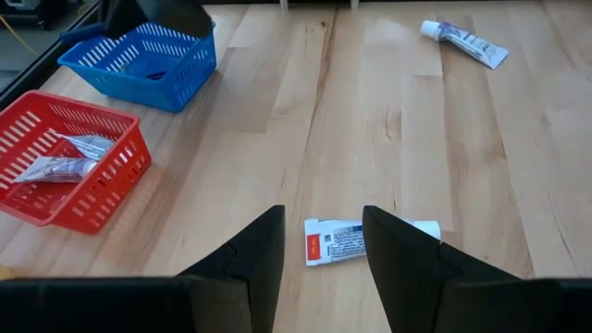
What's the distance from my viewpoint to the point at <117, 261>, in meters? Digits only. 0.253
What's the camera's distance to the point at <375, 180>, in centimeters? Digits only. 27.1
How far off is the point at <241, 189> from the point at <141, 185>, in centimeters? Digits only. 10.4
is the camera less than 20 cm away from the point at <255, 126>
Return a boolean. false
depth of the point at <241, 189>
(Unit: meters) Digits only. 0.281
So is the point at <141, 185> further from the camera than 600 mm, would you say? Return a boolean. false
